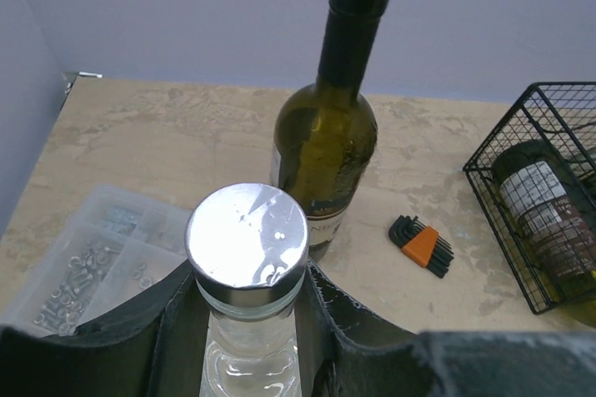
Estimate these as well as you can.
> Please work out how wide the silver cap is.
3.4 centimetres
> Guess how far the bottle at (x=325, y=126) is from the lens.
23.3 centimetres
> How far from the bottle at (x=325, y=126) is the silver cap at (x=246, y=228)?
14.9 centimetres
